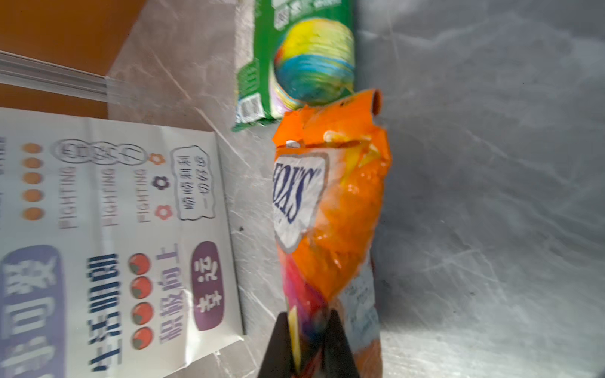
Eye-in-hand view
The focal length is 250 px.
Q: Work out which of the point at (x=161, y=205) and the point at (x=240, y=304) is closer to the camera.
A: the point at (x=161, y=205)
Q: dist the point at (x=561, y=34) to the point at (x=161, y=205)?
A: 0.269 m
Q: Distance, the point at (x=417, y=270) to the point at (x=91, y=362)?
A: 0.213 m
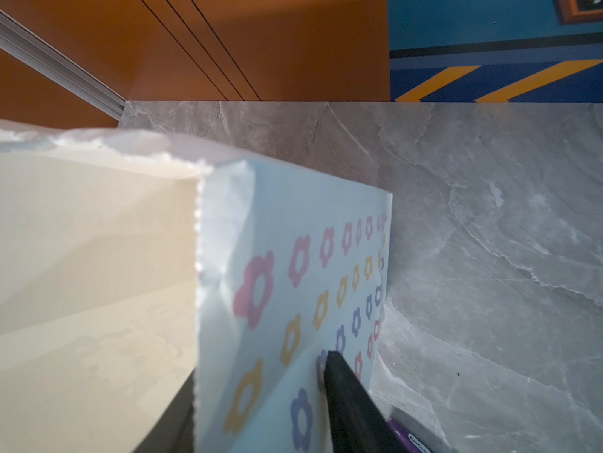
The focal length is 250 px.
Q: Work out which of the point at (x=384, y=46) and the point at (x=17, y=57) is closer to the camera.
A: the point at (x=384, y=46)
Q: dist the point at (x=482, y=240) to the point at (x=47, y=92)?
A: 0.766 m
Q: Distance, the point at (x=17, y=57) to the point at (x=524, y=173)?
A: 0.791 m
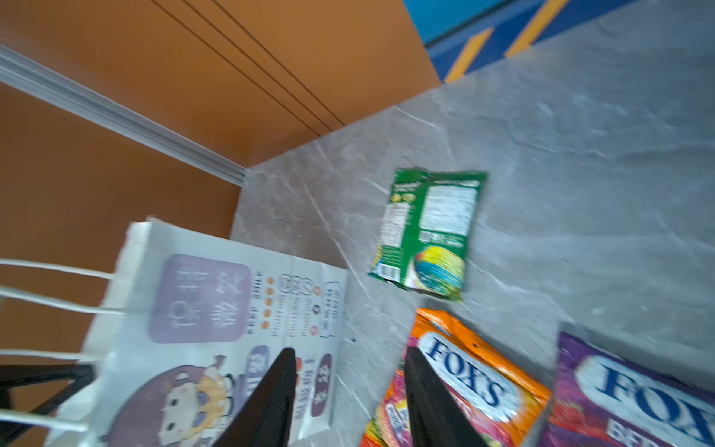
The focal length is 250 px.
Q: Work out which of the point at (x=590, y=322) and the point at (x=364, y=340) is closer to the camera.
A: the point at (x=590, y=322)
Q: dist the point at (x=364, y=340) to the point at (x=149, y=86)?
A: 0.589 m
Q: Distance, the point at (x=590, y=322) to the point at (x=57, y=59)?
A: 0.852 m
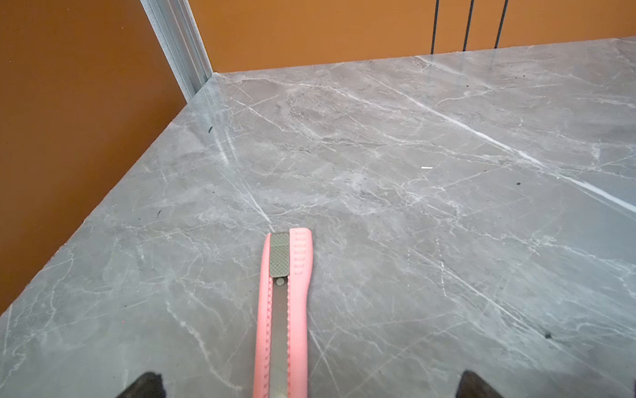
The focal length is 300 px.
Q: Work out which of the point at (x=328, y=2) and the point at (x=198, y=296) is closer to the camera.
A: the point at (x=198, y=296)
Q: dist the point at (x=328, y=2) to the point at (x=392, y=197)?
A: 0.277 m
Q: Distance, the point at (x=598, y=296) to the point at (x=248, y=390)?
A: 0.196 m
